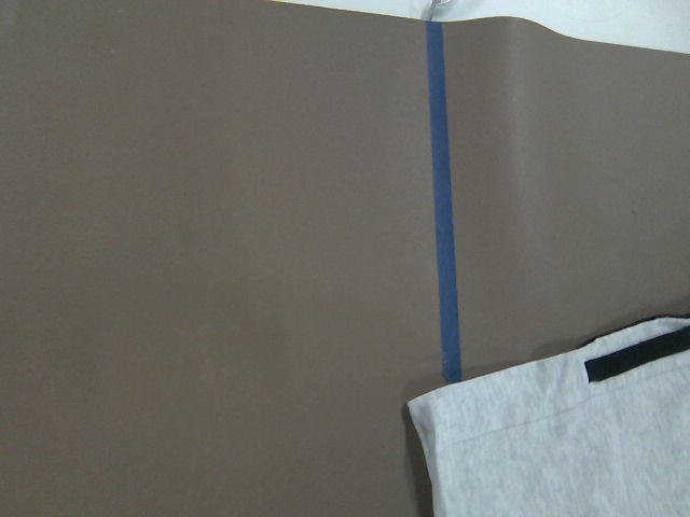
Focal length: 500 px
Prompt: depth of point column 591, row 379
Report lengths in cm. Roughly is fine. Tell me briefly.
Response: Looks like 26 centimetres.

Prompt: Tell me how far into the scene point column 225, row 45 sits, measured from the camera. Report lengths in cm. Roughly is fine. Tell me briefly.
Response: About 27 centimetres.

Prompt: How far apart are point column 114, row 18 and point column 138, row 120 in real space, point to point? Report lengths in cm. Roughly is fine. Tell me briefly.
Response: Somewhere around 6 centimetres.

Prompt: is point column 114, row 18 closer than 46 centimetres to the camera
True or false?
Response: True.

